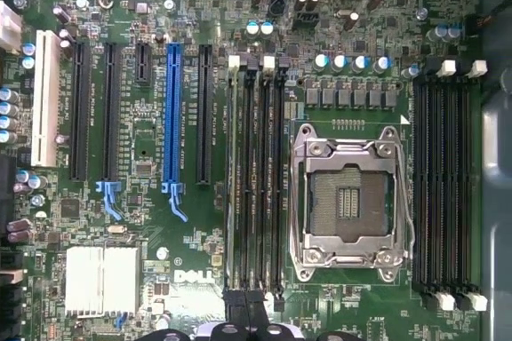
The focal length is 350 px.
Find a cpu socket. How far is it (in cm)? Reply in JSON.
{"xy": [348, 207], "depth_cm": 22.9}
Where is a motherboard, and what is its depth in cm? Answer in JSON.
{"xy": [244, 136], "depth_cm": 23.1}
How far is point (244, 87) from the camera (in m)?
0.230
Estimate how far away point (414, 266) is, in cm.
22.9
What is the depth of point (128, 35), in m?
0.234
